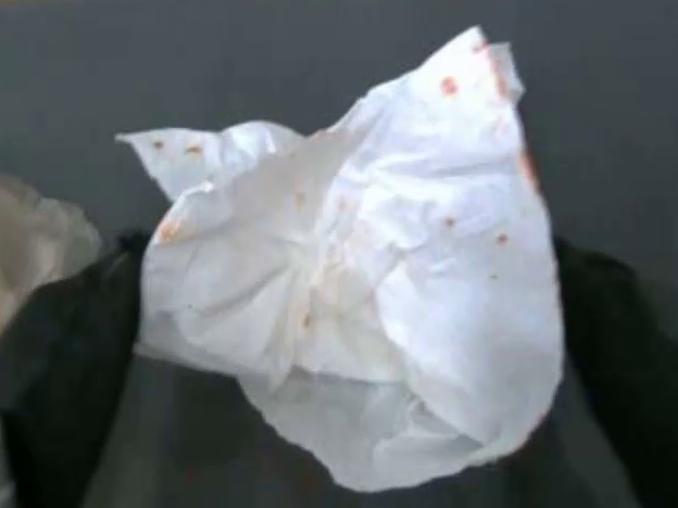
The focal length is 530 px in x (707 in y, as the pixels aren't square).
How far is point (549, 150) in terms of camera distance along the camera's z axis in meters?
0.169

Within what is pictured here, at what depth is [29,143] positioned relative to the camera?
0.169 meters

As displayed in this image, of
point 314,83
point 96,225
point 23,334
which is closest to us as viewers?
point 23,334

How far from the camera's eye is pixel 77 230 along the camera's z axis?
139mm

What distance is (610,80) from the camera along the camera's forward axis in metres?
0.184

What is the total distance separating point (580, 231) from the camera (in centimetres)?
15.5

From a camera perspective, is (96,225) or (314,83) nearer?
(96,225)

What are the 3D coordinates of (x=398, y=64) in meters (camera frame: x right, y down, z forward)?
(0.020, -0.049, 0.186)

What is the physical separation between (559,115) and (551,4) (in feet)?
0.149

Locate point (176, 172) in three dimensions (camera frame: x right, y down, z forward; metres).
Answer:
(-0.044, -0.017, 0.141)

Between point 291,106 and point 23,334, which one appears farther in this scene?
point 291,106

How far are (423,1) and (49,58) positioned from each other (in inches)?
5.47

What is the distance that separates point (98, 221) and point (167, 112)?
3.9cm

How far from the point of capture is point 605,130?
0.173 m

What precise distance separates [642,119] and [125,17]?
18.4 centimetres

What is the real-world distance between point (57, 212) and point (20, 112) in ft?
0.191

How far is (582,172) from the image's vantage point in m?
0.165

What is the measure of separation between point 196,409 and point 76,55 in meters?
0.118

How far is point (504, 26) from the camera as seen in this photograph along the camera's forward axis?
19.5 centimetres

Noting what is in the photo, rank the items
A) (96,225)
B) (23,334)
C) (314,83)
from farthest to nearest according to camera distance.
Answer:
(314,83) → (96,225) → (23,334)

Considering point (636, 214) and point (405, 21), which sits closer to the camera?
point (636, 214)

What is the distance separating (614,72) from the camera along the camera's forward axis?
7.31 inches

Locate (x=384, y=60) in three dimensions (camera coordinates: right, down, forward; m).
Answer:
(0.016, -0.051, 0.187)
